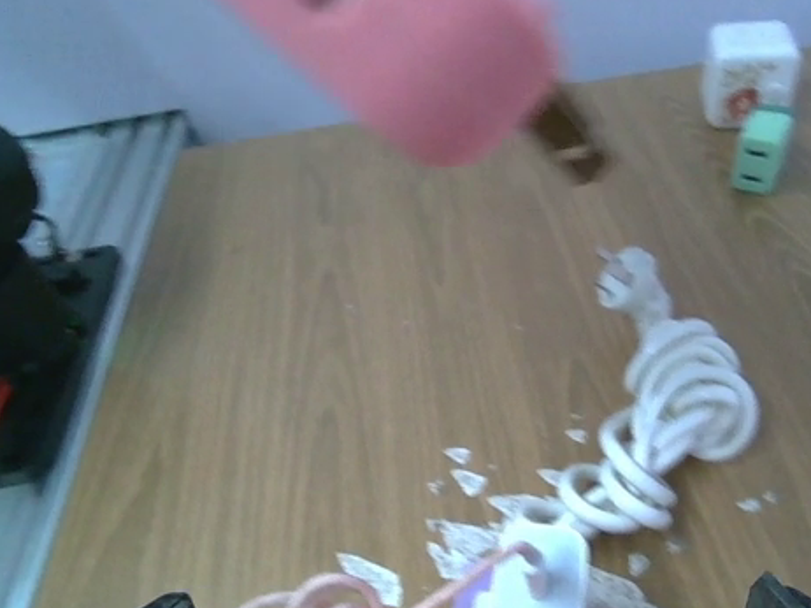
Sweeping the white cube located at (750, 67) away from the white plug means moving it which way in the image, right or left?
a) left
b) right
b
From the camera's view, which side of the green adaptor should I push, left or right, to slide it toward the white plug?
a) left
b) right
b
If you slide a card upward over the picture from the bottom, which of the green adaptor or the white plug disappears later?
a) the white plug
b) the green adaptor
b
With x increasing rightward, is the step dx from the green adaptor to the image centre positive?
a) no
b) yes
a
Raising the minimum range of a depth filter until one of the white plug or the white cube located at (750, 67) is dropped, which goes first?
a) the white cube
b) the white plug
b
A helper must lay a rope straight from the camera to one object. Which requires the shortest rope, the white plug or the white cube located at (750, 67)?
a) the white cube
b) the white plug
b
